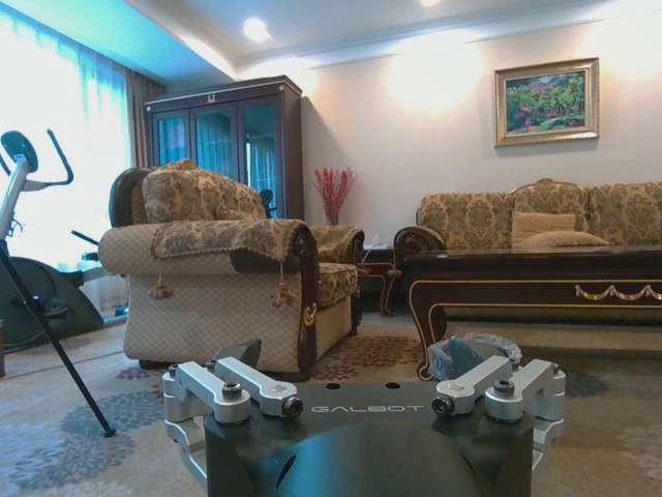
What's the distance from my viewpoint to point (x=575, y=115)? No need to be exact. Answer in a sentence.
It's about 3.3 m away.
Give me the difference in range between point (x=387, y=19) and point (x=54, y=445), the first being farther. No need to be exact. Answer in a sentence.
It's 2.4 m deeper.
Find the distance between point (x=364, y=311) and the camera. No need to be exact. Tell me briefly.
3.3 m from the camera.
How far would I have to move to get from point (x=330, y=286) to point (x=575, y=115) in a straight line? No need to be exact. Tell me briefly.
2.8 m
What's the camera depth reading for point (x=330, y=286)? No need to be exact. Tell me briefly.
1.9 m, roughly.
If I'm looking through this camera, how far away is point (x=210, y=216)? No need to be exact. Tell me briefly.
2.0 m.
